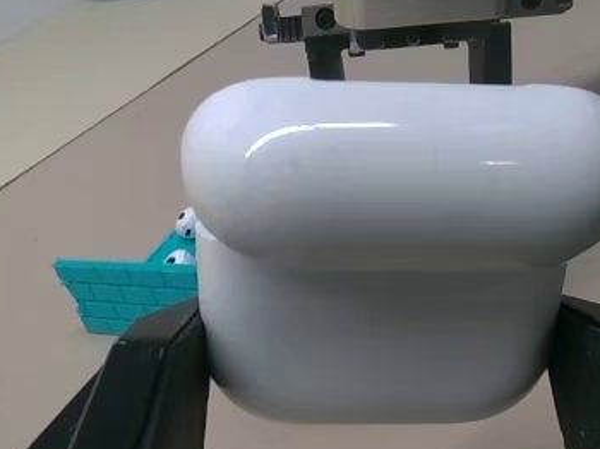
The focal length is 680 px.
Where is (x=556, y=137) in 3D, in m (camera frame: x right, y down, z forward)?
(0.026, -0.009, 0.070)

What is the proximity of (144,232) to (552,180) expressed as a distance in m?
0.272

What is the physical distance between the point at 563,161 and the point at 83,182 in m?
0.363

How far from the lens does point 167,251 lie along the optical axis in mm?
287

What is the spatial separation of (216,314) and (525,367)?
4.2cm

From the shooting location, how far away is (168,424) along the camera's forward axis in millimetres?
70

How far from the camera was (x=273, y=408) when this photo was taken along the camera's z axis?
9.0cm

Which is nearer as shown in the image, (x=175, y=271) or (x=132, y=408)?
(x=132, y=408)

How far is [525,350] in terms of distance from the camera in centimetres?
8.7

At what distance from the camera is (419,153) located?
6.9cm

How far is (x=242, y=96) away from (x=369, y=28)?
0.078 metres

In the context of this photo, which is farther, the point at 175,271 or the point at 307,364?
the point at 175,271

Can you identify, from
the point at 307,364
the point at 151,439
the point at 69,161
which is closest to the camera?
the point at 151,439

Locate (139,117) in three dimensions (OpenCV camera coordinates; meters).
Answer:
(-0.111, -0.074, 0.479)

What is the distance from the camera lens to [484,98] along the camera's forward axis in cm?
7.3

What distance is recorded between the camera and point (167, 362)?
7.6 cm

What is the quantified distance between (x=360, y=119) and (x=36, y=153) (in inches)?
17.06

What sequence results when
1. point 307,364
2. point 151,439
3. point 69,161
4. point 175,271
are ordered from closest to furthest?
point 151,439 → point 307,364 → point 175,271 → point 69,161

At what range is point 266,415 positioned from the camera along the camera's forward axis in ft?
0.302

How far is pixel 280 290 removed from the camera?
8.2 centimetres

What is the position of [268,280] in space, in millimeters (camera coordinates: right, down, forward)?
(-4, 7, 81)
